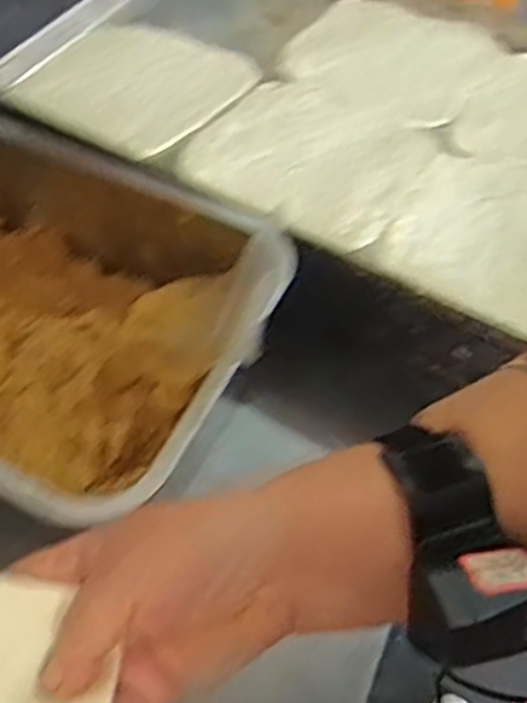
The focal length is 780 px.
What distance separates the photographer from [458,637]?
0.285 m

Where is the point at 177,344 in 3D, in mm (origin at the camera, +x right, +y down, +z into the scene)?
(-61, -5, 551)

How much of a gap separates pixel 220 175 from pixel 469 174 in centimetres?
22.6

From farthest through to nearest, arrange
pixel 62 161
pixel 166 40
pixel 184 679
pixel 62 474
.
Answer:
pixel 166 40
pixel 62 161
pixel 62 474
pixel 184 679

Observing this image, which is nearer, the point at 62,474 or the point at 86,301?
the point at 62,474

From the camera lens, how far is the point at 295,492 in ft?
1.078

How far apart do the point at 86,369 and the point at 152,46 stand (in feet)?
1.209

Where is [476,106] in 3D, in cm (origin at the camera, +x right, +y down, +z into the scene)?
(21.3, -24.4, 76.3)

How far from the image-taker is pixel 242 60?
0.770m

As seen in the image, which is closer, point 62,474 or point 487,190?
point 62,474

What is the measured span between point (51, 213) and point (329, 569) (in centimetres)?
46.5

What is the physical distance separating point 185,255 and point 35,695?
38.6 centimetres

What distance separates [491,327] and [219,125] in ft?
1.022

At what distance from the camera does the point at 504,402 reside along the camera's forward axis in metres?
0.348

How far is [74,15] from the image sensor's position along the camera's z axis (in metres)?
0.778

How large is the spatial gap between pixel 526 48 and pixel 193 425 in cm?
59.1

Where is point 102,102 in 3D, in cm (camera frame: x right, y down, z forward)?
(-15.8, -24.4, 74.2)

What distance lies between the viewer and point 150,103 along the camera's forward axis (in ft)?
2.417

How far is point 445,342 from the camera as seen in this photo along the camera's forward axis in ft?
2.005

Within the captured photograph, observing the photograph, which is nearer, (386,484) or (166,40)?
(386,484)

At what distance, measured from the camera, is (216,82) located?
743 mm

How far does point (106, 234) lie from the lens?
661 millimetres

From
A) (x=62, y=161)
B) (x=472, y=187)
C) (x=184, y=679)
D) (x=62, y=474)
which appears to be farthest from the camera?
(x=472, y=187)
